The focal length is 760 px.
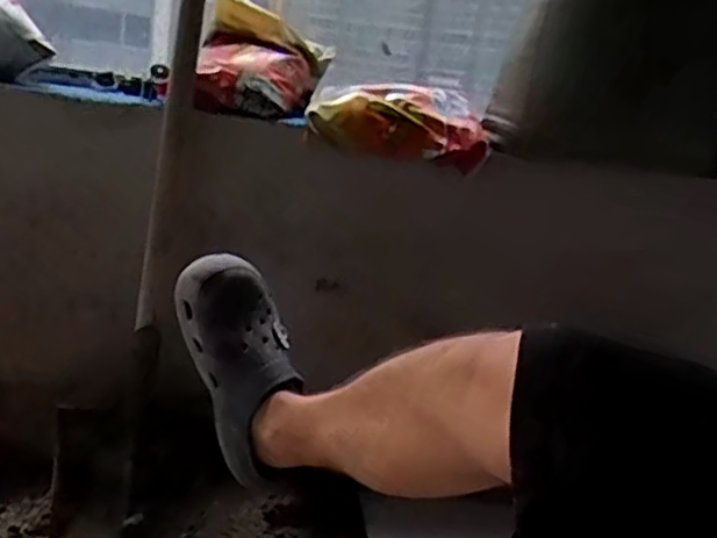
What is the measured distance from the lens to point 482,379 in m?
0.461

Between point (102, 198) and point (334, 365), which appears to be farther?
point (334, 365)

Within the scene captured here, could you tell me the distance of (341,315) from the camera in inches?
45.35

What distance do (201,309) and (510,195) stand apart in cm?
53.0

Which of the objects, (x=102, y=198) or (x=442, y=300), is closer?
(x=102, y=198)

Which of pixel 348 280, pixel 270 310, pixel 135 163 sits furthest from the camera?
pixel 348 280

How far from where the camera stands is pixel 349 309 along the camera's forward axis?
3.762 feet

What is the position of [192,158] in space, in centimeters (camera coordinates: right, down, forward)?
(-23.2, -15.4, 105.1)

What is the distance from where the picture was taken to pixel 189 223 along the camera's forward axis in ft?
3.265

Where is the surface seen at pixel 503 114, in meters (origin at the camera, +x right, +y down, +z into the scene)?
(0.203, -0.217, 1.103)

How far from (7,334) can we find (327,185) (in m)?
0.554

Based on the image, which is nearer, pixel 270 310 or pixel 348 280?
pixel 270 310

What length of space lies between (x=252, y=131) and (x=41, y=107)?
0.933ft

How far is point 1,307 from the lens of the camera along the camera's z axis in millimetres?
1120

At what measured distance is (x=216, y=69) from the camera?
1.030 m

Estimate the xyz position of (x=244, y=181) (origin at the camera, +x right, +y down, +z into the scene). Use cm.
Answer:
(-16.2, -12.3, 107.3)

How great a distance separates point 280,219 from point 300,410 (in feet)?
1.498

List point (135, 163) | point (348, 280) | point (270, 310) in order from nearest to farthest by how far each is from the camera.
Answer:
point (270, 310) → point (135, 163) → point (348, 280)

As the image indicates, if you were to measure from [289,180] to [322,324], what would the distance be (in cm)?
22.9

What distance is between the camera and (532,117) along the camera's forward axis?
3.441 feet

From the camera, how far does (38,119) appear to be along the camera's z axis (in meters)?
1.001

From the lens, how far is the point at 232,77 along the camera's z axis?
1.036 meters
